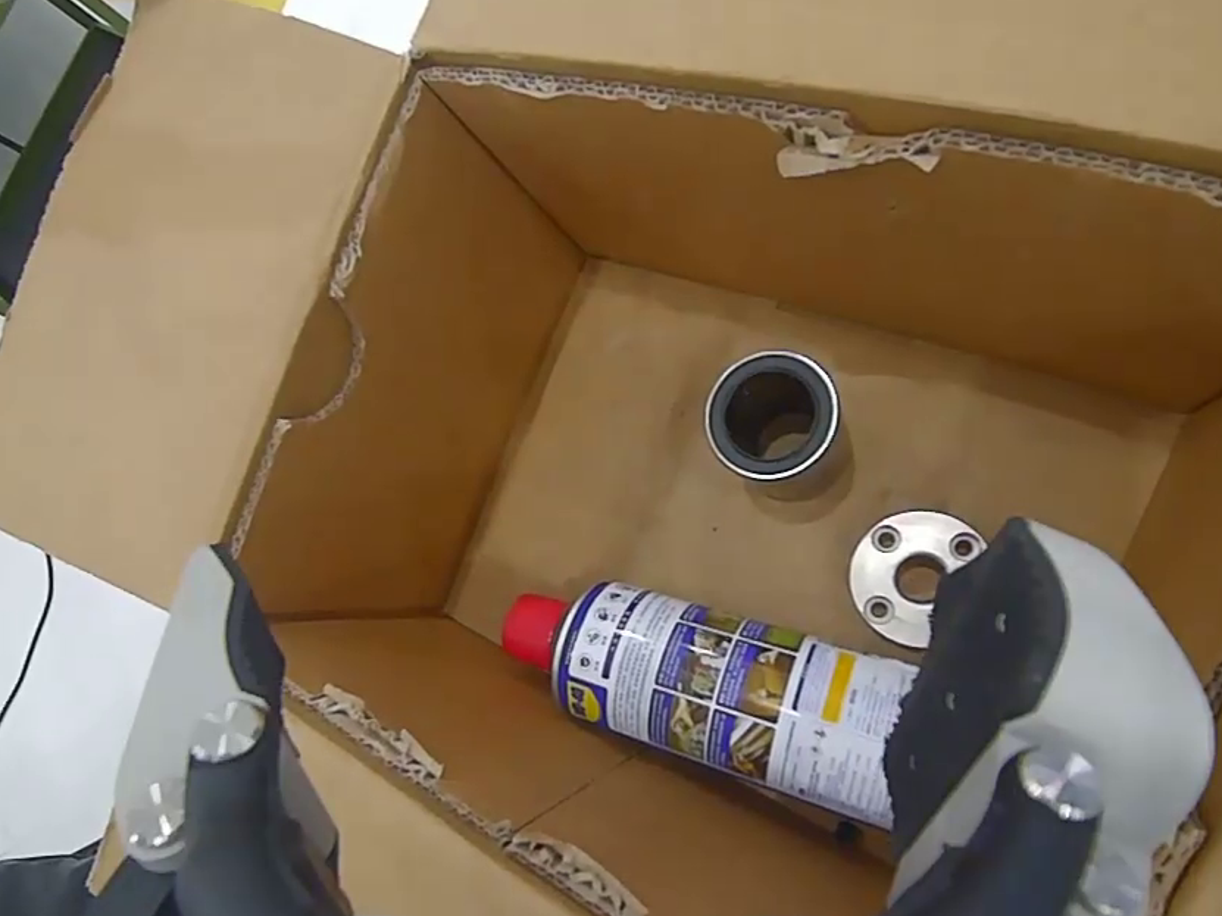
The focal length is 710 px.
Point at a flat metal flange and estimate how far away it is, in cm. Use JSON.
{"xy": [905, 584], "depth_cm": 29.5}
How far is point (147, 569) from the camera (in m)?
0.26
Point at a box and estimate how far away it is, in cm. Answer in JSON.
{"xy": [866, 250], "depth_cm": 25.2}
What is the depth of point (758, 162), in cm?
22.3
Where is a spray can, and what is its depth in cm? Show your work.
Pixel: (718, 684)
Edge pixels: (688, 761), (729, 616)
Apparent size = sqrt((729 - 688)**2 + (761 - 616)**2) = 151 px
Physical size ~ 6.0 cm
Depth = focal length * physical size / apparent size = 710 * 6.0 / 151 = 28.2 cm
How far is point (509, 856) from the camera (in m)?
0.20
